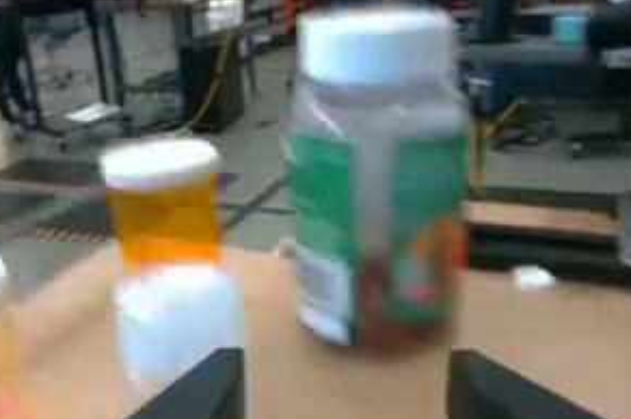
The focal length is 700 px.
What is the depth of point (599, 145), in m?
3.631
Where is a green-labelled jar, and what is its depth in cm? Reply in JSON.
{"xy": [381, 176], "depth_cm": 22.3}
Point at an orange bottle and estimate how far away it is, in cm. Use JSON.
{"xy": [165, 201], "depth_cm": 26.1}
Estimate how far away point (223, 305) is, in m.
0.176
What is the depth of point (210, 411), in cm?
8.1
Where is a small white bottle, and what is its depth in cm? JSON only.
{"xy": [176, 320], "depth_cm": 16.8}
